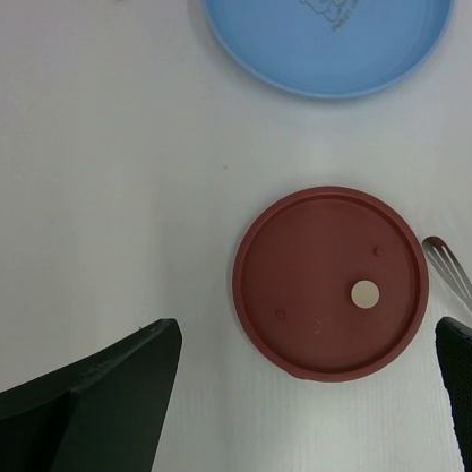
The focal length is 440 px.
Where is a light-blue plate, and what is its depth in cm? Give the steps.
Location: (314, 48)
Edge pixels: (225, 49), (432, 49)
Size in the image = 432 - 225 = 207 px
Real size ≈ 16.1 cm
Distance = focal length · real size / size in the image = 440 · 16.1 / 207 = 34.2 cm
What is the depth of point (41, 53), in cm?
34.4
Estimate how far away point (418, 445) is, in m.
0.323
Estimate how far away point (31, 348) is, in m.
0.317
